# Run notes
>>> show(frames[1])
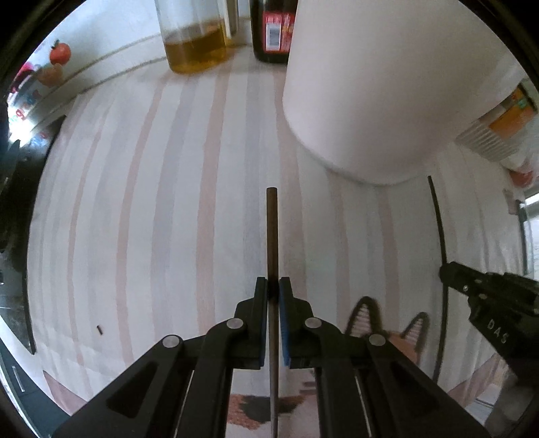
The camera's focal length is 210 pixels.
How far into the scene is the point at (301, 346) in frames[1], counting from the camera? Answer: 6.4 cm
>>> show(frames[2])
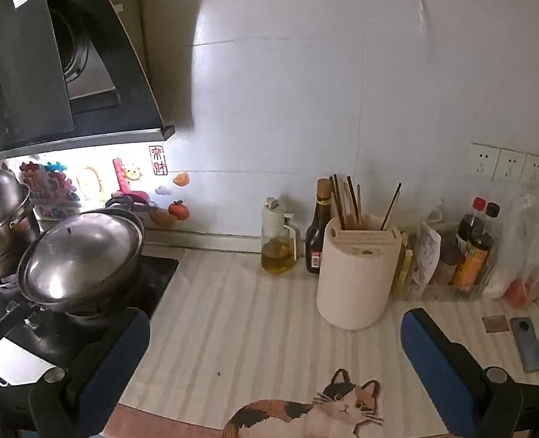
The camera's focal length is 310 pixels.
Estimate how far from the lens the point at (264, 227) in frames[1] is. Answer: 14.7 cm
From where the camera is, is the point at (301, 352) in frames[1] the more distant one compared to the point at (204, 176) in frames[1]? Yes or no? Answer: no
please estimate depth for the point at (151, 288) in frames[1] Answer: 13.5 cm
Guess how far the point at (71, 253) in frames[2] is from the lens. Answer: 54.8 cm
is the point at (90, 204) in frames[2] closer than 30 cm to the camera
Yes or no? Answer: no
